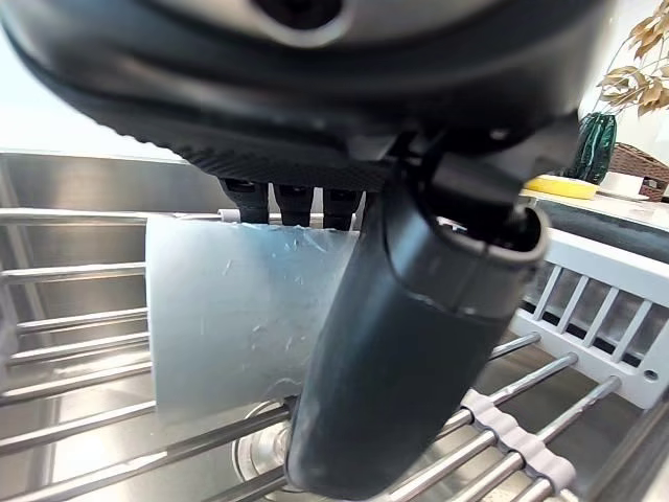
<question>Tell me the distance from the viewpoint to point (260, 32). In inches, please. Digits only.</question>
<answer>1.7</answer>
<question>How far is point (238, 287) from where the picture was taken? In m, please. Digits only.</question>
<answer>0.092</answer>
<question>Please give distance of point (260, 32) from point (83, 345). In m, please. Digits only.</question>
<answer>0.202</answer>
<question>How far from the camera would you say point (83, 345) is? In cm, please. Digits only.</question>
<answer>17.3</answer>
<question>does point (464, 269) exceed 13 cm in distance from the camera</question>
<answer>no</answer>
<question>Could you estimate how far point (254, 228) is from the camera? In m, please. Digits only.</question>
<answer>0.096</answer>
